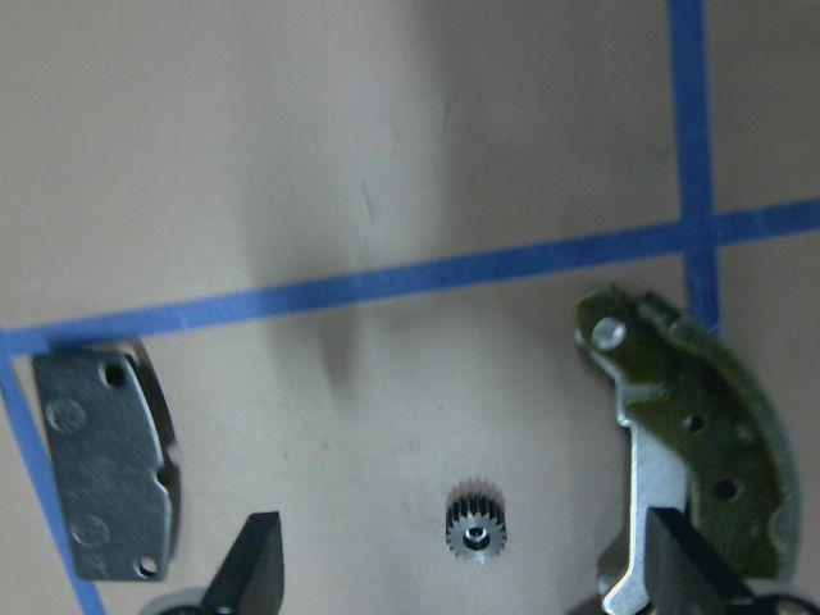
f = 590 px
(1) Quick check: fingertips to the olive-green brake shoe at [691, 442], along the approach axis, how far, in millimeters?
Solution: 28 millimetres
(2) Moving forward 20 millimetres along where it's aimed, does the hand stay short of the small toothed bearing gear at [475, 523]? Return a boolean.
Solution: true
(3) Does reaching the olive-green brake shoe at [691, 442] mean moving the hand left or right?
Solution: right
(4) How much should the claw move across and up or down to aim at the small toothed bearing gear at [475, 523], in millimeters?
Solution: right by 9 millimetres, down by 24 millimetres
